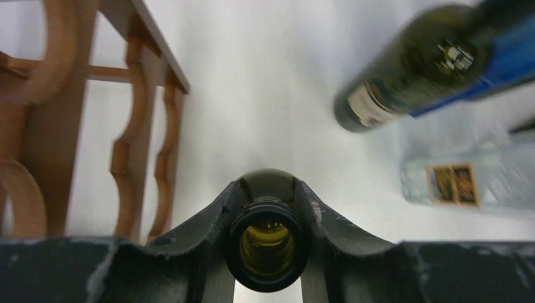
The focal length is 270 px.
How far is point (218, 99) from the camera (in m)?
0.39
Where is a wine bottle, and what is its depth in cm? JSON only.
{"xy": [433, 60], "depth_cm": 20.9}
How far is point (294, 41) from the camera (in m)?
0.41
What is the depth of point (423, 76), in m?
0.22
